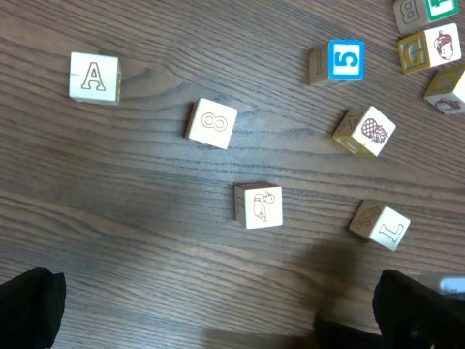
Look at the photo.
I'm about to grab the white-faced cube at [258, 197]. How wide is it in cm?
3.6 cm
